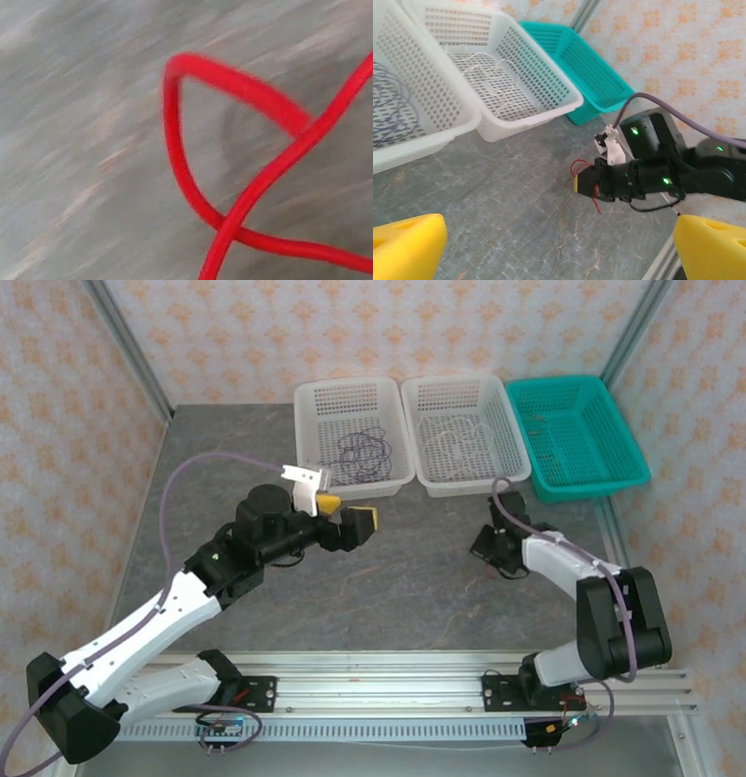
What's the 3D distance pixel (x=10, y=8) to pixel (x=343, y=29) in cm?
=> 7.6
How far are pixel (x=243, y=271) and pixel (x=120, y=124) from each other in cm?
=> 4.3
What's the camera depth reading for pixel (x=206, y=72) in cm?
=> 10.5
how far is it pixel (x=10, y=98) to pixel (x=206, y=72)
Answer in cm.
=> 4.9
the depth at pixel (x=63, y=194) in cm?
=> 11.8
